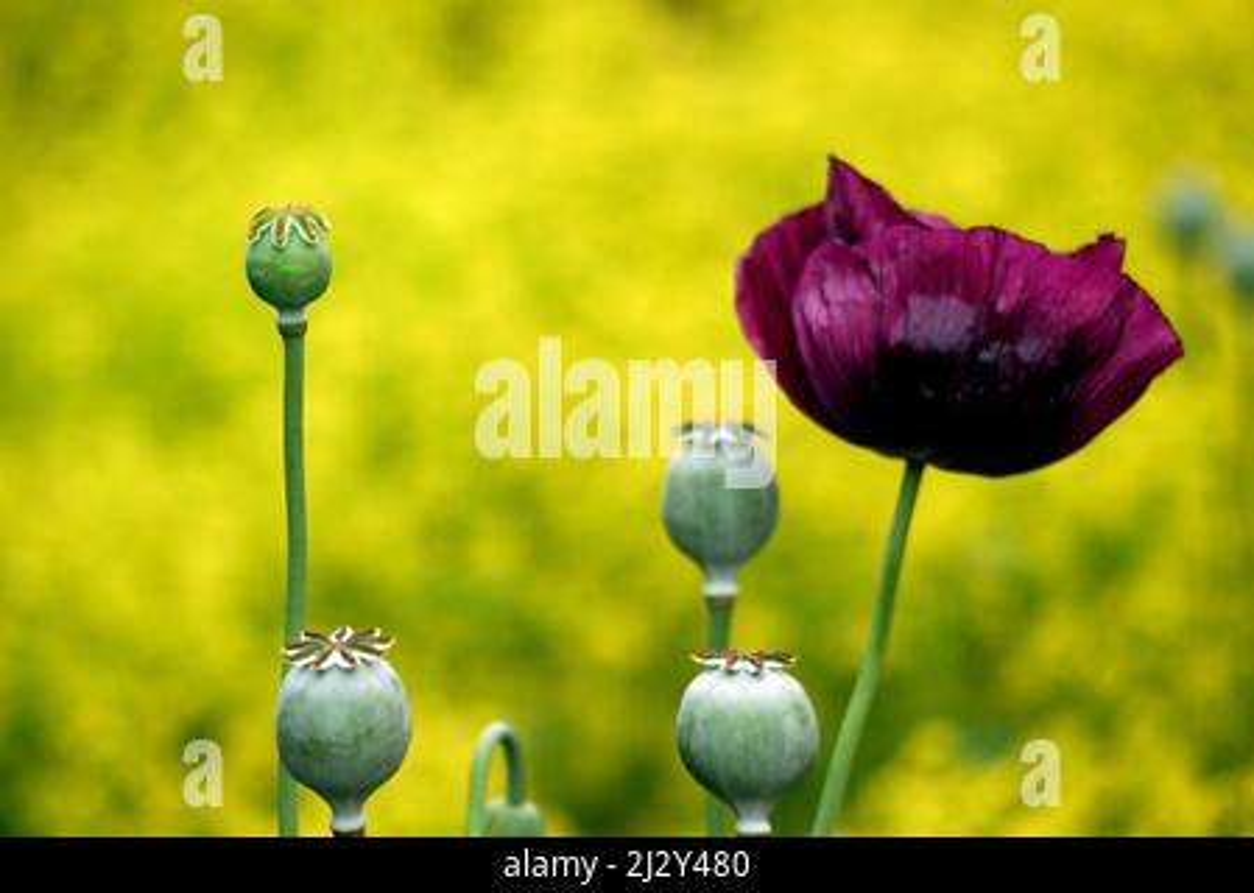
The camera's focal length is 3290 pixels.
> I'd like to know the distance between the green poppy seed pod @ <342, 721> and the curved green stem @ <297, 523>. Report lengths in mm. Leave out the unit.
46
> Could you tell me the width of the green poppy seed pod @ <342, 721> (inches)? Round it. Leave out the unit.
1
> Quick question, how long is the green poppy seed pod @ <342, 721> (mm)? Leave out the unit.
46
